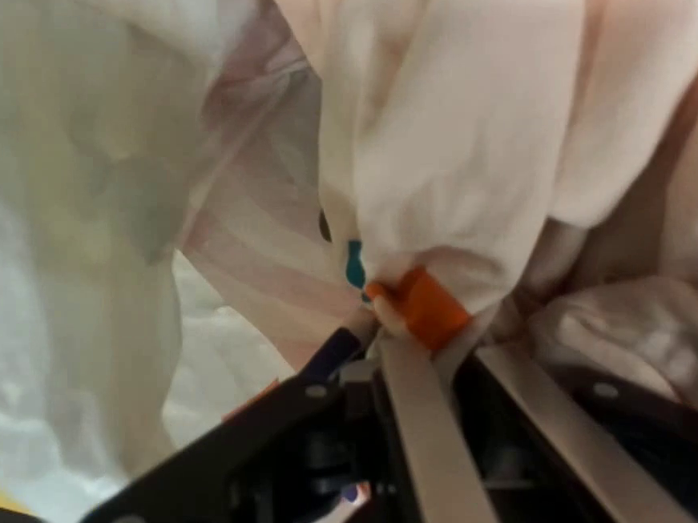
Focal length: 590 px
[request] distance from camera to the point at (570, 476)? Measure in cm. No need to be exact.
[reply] About 9 cm.
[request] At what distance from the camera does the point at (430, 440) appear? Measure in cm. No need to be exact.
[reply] Around 10 cm.
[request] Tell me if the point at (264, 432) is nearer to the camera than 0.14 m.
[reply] yep
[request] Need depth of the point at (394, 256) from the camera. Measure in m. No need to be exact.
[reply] Estimated at 0.14 m.
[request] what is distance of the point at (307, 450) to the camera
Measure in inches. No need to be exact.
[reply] It's roughly 4 in from the lens.
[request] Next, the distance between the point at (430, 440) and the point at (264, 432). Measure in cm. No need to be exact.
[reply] Roughly 3 cm.
